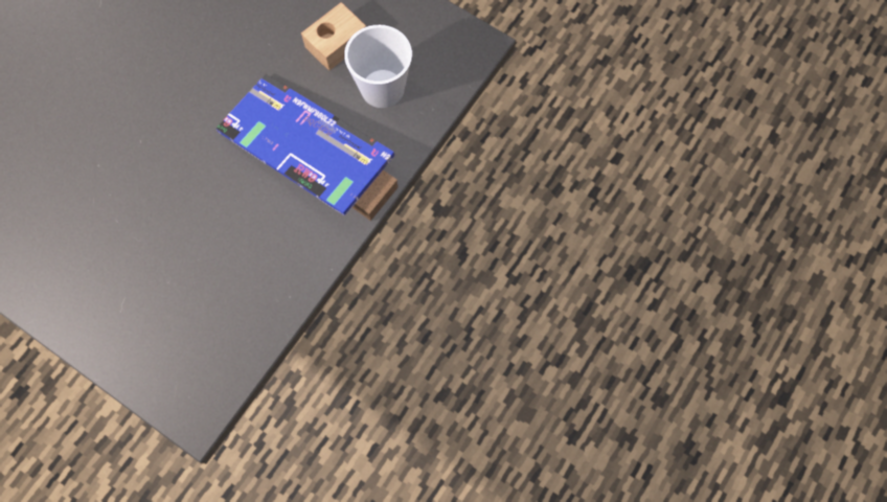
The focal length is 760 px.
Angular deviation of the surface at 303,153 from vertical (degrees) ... 81
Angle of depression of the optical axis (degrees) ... 73
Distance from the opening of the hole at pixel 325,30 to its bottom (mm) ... 28
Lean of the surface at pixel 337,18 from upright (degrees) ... 89
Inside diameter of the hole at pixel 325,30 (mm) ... 26
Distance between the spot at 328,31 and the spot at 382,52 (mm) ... 97
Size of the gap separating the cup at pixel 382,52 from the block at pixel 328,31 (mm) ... 36
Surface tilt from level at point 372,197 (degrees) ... 1
